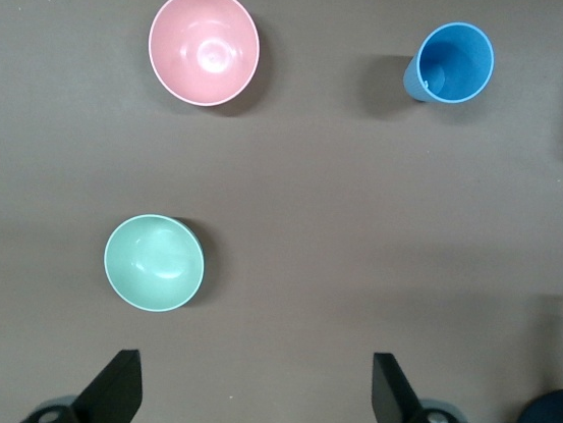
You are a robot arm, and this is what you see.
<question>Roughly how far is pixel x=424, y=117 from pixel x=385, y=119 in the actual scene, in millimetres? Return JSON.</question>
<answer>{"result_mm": 52}</answer>
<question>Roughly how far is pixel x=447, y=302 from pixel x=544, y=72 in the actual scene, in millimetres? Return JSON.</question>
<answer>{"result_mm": 339}</answer>
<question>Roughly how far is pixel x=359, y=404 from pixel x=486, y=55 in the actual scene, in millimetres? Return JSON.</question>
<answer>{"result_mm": 514}</answer>
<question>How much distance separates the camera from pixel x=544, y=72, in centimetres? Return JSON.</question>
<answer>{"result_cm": 51.7}</answer>
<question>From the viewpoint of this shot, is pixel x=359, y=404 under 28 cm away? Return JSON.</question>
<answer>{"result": false}</answer>
